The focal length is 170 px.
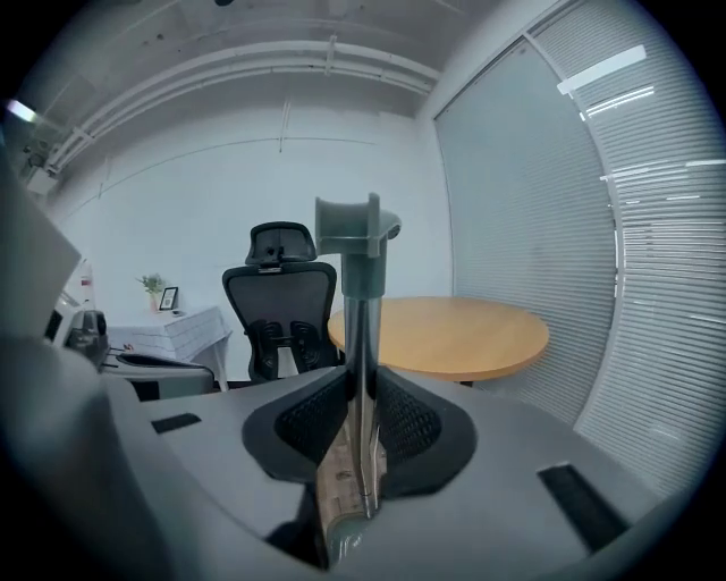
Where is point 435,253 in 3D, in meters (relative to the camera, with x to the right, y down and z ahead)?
(0.608, -0.286, 1.365)

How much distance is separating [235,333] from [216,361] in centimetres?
31.7

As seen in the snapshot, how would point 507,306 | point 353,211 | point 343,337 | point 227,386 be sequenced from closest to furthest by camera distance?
1. point 353,211
2. point 343,337
3. point 507,306
4. point 227,386

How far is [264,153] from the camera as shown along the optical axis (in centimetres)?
107.1

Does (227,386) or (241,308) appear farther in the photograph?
(227,386)

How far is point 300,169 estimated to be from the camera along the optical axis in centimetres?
115.4

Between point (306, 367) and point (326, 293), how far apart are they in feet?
1.233

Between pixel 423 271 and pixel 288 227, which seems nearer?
pixel 288 227

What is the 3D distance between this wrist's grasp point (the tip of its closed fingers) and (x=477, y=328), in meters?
0.657

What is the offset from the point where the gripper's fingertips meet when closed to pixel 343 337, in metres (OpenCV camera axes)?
(-0.057, 0.116, 0.465)

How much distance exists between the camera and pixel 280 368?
718 mm

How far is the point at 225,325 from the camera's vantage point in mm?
1119

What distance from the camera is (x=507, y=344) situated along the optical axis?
0.420m

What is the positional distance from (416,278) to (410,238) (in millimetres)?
337

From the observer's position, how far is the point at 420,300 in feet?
3.890

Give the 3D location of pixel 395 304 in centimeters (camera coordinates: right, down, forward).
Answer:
(21.0, 10.7, 107.8)

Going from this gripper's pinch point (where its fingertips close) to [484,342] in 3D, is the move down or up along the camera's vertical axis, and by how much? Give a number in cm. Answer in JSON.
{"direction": "down", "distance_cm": 11.7}

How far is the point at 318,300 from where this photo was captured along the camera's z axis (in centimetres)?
73.3

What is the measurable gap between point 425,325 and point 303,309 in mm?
527

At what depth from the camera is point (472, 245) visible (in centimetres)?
104.4

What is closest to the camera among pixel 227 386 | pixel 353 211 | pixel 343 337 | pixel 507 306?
pixel 353 211

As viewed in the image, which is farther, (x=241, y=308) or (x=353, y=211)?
(x=241, y=308)

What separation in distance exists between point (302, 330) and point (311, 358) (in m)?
0.150

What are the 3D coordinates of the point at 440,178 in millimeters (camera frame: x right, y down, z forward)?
(634, -880, 1188)

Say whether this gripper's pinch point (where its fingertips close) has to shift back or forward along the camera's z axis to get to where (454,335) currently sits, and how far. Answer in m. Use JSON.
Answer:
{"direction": "forward", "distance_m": 0.436}

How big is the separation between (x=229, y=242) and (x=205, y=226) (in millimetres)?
261

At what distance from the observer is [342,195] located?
1245mm
